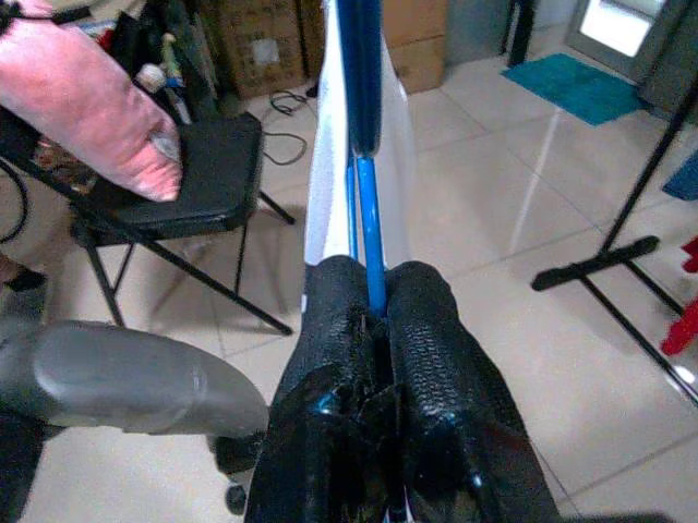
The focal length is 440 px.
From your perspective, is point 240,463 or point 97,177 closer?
point 240,463

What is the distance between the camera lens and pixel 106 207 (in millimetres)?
893

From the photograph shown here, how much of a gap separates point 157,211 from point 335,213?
2.770 feet

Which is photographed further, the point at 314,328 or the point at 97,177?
the point at 97,177

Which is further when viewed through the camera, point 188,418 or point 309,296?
point 188,418

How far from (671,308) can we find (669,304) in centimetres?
1.3

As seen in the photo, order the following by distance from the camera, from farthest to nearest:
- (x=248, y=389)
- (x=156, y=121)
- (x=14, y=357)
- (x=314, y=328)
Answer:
(x=156, y=121) > (x=248, y=389) > (x=14, y=357) > (x=314, y=328)

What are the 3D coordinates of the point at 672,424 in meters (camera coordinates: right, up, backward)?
(0.674, -0.355, -0.914)

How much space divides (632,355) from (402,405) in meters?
1.174

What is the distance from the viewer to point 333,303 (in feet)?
0.257

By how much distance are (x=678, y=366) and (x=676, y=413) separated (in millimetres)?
112

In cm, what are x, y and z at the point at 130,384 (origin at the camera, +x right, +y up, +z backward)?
(-21.0, -12.2, -41.1)

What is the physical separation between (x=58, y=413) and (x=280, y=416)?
1.353 feet

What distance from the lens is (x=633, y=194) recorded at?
0.835m

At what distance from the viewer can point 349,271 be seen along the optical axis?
0.089m

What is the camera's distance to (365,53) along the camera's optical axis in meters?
0.076

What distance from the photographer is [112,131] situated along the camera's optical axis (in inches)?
32.42

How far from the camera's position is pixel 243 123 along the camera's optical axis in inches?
42.62

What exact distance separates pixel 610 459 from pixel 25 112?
125.4 cm

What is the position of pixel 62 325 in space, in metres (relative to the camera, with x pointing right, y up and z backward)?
(-0.263, -0.064, -0.394)

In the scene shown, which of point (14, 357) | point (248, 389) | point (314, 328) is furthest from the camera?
point (248, 389)

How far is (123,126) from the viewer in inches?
33.09

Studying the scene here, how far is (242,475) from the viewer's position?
2.092 feet
